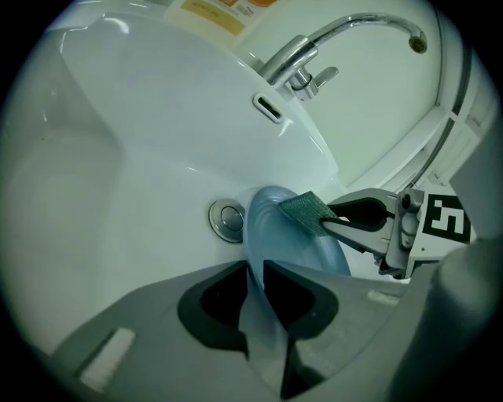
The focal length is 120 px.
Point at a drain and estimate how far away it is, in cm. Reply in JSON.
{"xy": [225, 213], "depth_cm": 12.9}
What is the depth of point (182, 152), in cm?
11.8
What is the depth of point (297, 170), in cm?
22.2
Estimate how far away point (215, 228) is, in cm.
11.6
